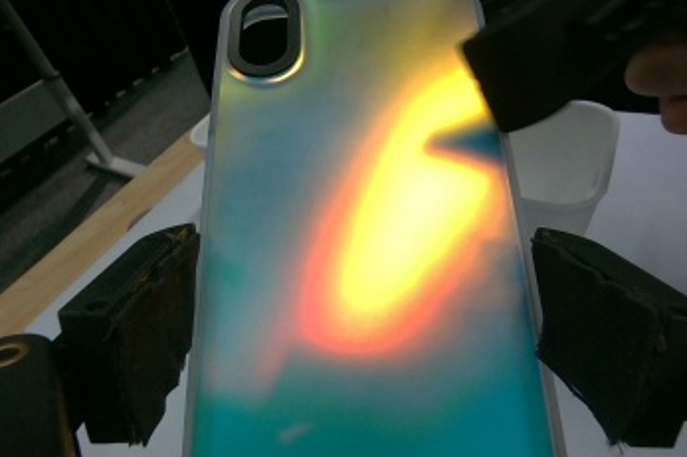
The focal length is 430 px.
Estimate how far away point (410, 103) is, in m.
0.102
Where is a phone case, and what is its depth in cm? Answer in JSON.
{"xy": [365, 366], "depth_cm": 8.7}
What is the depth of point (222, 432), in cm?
8.6
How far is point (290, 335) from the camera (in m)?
0.090
